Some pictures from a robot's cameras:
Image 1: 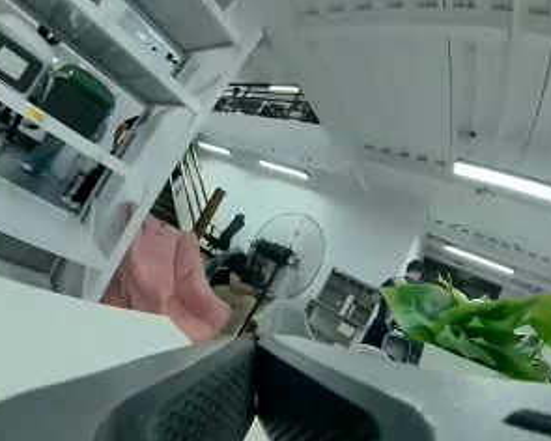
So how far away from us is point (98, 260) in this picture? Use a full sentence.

Point (98, 260) lies at roughly 42.6 inches from the camera.

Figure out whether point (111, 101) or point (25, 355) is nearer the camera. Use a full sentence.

Of point (25, 355) and point (111, 101), the one in front from the camera's view is point (25, 355).

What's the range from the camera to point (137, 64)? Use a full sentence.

The distance from the camera to point (137, 64) is 37.7 inches.

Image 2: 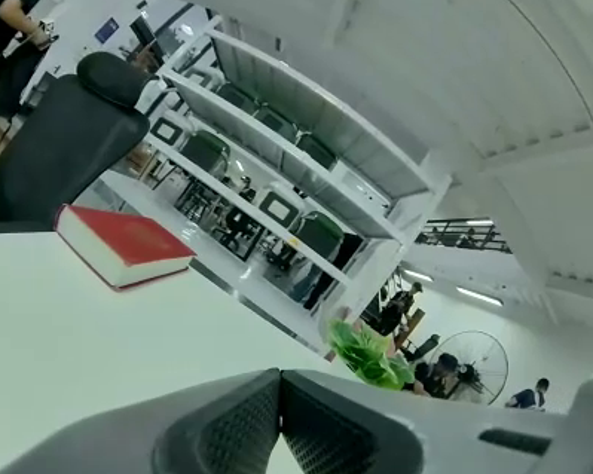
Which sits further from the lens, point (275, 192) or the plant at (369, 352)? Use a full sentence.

Checking the plant at (369, 352) against point (275, 192), the farther from the camera turns out to be point (275, 192).

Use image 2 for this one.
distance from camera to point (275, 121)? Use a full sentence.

From the lens, point (275, 121) is about 52.2 inches away.

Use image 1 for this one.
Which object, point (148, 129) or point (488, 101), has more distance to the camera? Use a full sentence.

Of point (148, 129) and point (488, 101), the one farther from the camera is point (488, 101).

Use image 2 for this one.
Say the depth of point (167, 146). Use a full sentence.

The camera is separated from point (167, 146) by 46.5 inches.

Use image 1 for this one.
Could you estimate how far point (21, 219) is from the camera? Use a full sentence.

Relative to the camera, point (21, 219) sits at a depth of 35.0 inches.

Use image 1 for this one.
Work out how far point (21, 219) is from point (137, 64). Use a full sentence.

Taking depth into account, point (21, 219) and point (137, 64) are 31.6 inches apart.

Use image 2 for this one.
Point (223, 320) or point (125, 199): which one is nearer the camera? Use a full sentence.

Measured from the camera, the closer of point (223, 320) and point (125, 199) is point (223, 320).

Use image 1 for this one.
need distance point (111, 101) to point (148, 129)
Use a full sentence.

The straight-line distance between point (111, 101) and point (148, 129) is 19.0 inches.

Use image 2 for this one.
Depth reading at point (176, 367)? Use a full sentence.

The estimated depth of point (176, 367) from the camera is 8.5 inches.

